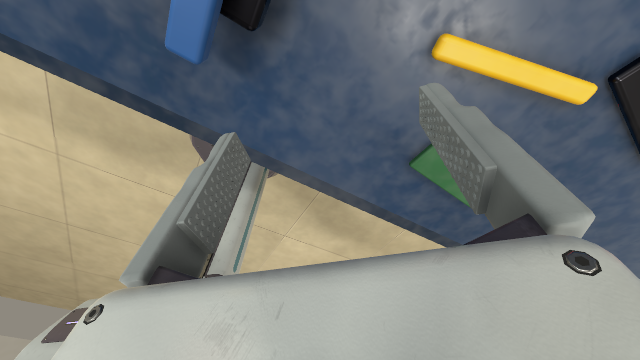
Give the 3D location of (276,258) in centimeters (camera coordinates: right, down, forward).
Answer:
(-40.4, 72.9, 227.3)

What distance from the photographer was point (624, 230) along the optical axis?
630 mm

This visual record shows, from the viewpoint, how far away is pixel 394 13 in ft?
1.127

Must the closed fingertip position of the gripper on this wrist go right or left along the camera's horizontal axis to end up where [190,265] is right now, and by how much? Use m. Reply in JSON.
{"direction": "left", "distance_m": 0.054}

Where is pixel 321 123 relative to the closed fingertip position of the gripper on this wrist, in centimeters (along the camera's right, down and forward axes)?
(0.0, -7.4, 31.0)

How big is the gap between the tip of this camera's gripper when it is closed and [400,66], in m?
0.312

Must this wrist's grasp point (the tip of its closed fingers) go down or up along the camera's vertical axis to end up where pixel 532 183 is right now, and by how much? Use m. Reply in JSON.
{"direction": "down", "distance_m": 0.031}

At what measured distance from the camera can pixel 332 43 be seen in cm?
36.9

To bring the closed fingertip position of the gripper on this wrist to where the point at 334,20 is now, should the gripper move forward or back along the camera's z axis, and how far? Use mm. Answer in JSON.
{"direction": "forward", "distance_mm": 207}

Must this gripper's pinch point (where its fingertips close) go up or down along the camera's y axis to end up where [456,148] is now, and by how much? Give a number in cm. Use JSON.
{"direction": "down", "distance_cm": 1.9}

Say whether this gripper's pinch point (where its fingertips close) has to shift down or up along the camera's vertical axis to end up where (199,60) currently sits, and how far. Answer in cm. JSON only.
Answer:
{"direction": "up", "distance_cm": 12.0}

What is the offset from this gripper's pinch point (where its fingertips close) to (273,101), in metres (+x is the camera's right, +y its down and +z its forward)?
(-0.085, -0.107, 0.285)

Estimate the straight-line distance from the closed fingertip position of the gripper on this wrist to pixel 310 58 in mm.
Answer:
288

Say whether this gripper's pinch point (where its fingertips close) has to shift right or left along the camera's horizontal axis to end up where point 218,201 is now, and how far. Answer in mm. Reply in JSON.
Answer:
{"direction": "left", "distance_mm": 52}

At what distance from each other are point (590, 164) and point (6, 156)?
9.172ft

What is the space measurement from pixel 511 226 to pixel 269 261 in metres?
2.427

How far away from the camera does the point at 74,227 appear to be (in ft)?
6.668

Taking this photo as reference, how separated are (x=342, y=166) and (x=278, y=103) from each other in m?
0.182

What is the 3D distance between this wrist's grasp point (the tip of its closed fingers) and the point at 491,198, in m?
0.090

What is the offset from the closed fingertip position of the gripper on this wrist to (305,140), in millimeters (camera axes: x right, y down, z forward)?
(-31, -46, 334)
